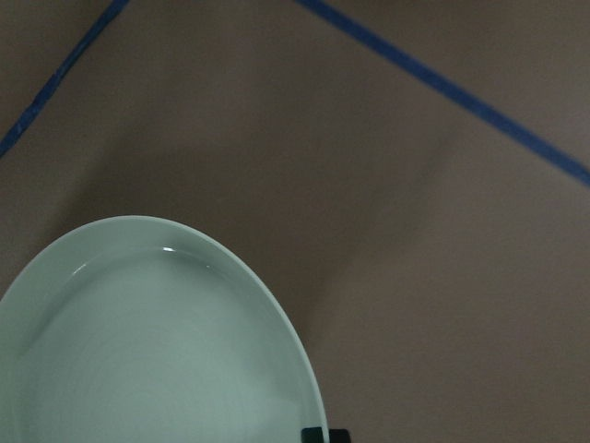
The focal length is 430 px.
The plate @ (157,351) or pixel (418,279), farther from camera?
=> That would be pixel (418,279).
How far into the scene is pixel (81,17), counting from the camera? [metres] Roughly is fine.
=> 0.29 metres or so.
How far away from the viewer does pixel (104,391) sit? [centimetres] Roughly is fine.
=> Close to 21 centimetres.
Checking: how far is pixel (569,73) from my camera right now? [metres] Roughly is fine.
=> The depth is 0.25 metres.
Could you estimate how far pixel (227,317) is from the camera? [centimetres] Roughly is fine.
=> It's roughly 21 centimetres from the lens.
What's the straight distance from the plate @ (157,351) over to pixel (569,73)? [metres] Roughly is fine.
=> About 0.28 metres, straight-line.
